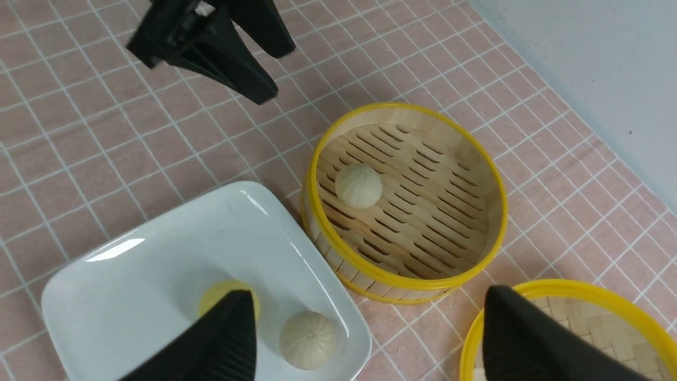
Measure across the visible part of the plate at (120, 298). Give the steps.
Actual size ≈ 26.4 cm
Edge pixels: (49, 281), (339, 281)
Size in the image = 339 − 49 = 290 px
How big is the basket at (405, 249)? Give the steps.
Actual size ≈ 22.3 cm
Edge pixels: (342, 116), (461, 284)
Size in the image = √((461 − 342)² + (284 − 116)²) = 206 px
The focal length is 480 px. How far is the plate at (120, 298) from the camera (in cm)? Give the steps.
Distance = focal length × actual size ÷ size in the image = 480 × 26.4 ÷ 290 = 43.7 cm
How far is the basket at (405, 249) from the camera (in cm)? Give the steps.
Distance = focal length × actual size ÷ size in the image = 480 × 22.3 ÷ 206 = 52.0 cm
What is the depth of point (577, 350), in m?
0.084
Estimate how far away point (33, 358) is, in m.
0.418
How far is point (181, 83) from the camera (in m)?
0.592
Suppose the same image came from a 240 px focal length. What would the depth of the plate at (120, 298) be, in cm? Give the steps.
Distance = focal length × actual size ÷ size in the image = 240 × 26.4 ÷ 290 = 21.8 cm
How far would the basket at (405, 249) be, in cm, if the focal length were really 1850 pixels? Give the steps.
Distance = focal length × actual size ÷ size in the image = 1850 × 22.3 ÷ 206 = 200.3 cm
